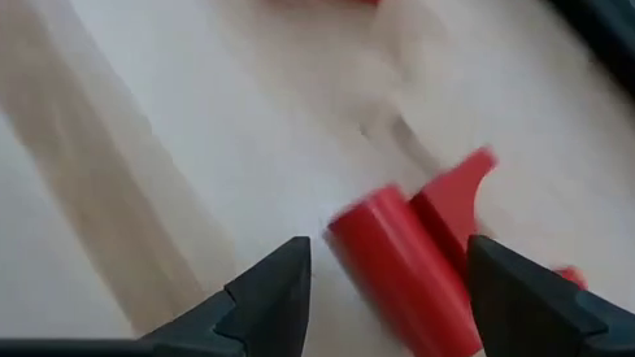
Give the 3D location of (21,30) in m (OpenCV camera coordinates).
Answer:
(-0.120, -0.060, 0.177)

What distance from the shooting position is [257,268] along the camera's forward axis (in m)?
0.085

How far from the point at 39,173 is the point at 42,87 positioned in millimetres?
35

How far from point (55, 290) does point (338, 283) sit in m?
0.101

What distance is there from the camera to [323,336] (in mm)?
152

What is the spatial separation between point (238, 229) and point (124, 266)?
0.043 meters

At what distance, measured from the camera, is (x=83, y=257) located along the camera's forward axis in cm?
15.7

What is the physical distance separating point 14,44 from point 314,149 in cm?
12.8

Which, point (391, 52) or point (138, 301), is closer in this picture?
point (138, 301)

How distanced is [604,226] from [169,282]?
0.172 meters

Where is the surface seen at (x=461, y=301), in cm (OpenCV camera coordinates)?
(4.6, 3.9, 12.9)

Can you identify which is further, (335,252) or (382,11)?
(382,11)

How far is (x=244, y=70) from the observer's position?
17.6cm

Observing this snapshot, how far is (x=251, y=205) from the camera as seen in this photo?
0.534 feet

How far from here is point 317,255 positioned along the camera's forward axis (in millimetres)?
159

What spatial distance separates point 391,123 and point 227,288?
114 millimetres

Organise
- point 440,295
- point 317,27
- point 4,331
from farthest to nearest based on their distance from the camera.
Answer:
point 317,27 > point 4,331 > point 440,295

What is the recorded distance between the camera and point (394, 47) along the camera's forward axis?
7.09 inches

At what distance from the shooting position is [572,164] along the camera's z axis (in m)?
0.170

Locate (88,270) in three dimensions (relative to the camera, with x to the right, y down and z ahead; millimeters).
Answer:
(-82, 33, 156)

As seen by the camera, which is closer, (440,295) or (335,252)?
(440,295)

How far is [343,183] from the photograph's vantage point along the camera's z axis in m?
0.165

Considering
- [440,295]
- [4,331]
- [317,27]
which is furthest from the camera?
[317,27]
